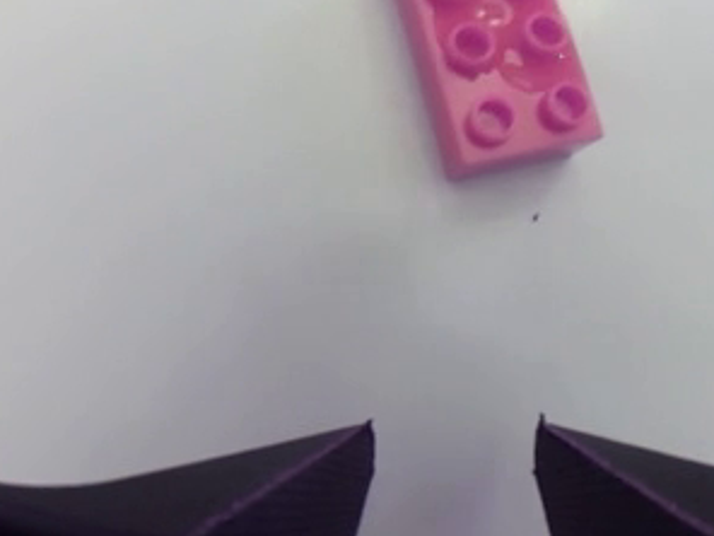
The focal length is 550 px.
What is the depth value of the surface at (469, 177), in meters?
0.119m
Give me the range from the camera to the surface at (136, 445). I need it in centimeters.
12.2cm
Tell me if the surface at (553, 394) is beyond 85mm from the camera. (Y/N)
Y
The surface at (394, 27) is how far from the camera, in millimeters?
122mm
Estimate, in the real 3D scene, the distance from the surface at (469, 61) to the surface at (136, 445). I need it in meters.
0.114m
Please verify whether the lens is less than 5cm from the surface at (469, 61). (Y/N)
N
